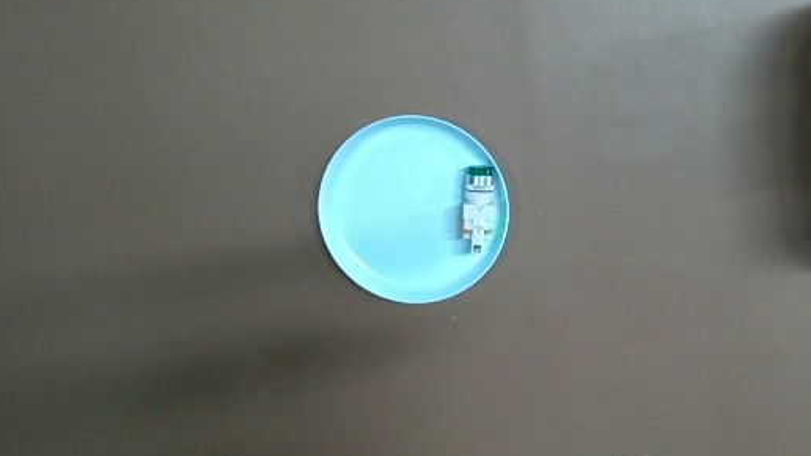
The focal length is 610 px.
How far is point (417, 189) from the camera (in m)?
0.60
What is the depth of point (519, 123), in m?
0.58
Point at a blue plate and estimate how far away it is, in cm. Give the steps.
Location: (393, 184)
Opposite edges: (318, 209), (508, 209)
Span in the image = 508 - 318 = 190 px
True span ≈ 18.5 cm
Distance from the camera = focal length × true span / span in the image = 610 × 18.5 / 190 = 59.4 cm
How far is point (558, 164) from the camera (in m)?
0.59
